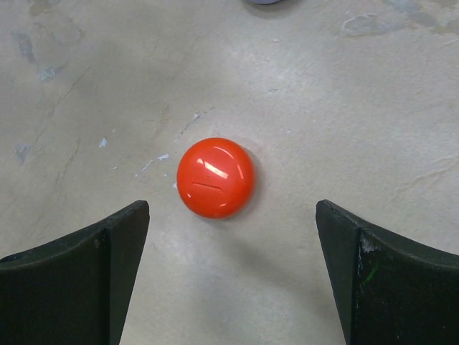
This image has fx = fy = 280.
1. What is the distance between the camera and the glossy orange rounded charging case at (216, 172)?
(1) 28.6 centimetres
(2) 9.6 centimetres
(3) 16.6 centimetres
(3)
